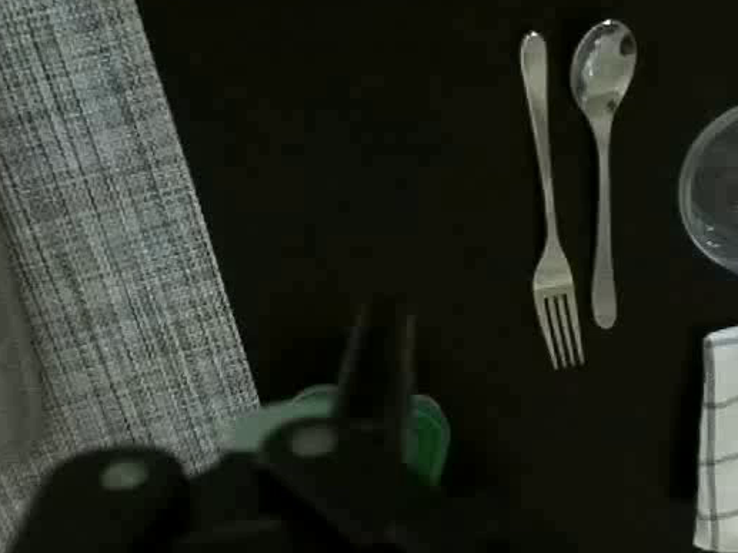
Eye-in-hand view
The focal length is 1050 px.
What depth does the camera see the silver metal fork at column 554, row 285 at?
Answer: 55.6 cm.
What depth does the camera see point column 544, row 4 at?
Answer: 49.3 cm.
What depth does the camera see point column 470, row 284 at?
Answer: 55.2 cm.
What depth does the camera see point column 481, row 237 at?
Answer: 54.1 cm.
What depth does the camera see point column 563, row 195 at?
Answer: 53.6 cm.
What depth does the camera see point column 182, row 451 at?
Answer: 57.0 cm.
